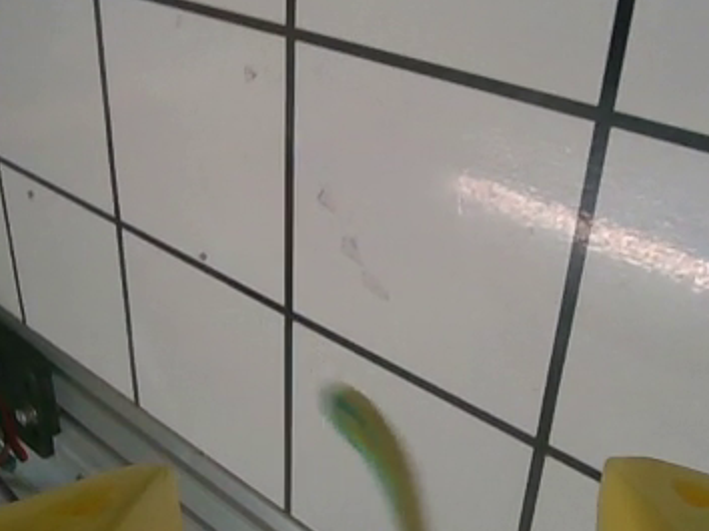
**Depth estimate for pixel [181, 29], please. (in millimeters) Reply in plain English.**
Close to 264 millimeters.

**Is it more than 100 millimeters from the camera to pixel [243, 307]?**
Yes

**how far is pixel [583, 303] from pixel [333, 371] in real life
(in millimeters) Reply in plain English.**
Just about 104 millimeters.

